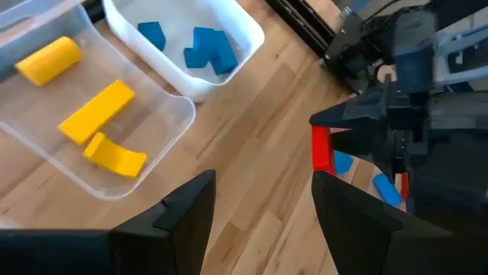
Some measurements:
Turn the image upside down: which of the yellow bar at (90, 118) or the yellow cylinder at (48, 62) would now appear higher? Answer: the yellow bar
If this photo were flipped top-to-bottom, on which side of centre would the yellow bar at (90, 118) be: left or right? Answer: left
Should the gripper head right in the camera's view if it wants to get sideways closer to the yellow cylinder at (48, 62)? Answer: no
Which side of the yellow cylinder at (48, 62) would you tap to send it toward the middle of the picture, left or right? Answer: left
